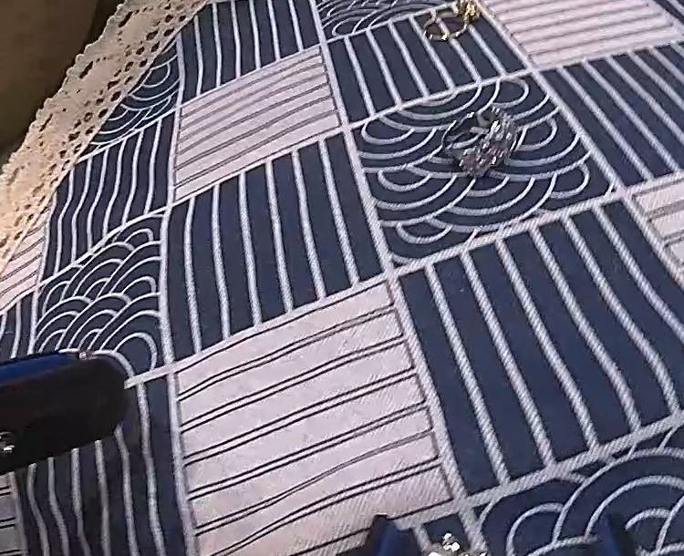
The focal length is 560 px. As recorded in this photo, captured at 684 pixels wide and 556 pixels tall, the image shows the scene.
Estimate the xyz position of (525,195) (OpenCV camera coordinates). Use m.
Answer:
(0.055, -0.026, 0.166)

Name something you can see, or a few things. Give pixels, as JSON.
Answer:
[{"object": "sparkly silver ring", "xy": [486, 140]}, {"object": "gold ring", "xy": [451, 19]}]

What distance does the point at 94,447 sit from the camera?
0.548 feet

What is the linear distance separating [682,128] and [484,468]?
0.442 feet

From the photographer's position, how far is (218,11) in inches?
11.32

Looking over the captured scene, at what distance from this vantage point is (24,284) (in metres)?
0.23

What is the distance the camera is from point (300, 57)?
0.834ft

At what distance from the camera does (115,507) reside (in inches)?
6.02

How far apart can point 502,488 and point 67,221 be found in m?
0.22

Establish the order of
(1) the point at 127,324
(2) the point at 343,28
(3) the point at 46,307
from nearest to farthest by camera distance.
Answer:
(1) the point at 127,324 → (3) the point at 46,307 → (2) the point at 343,28

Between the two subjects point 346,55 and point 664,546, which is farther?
point 346,55

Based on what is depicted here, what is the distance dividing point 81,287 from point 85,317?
1.8 cm

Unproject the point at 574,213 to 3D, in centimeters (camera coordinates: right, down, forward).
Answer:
(6.7, -2.1, 15.6)

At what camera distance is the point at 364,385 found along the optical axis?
0.15 m

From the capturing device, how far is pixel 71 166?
0.27m

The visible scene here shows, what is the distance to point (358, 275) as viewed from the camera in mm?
168

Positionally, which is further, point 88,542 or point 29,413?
point 88,542

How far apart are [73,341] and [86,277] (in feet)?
0.10
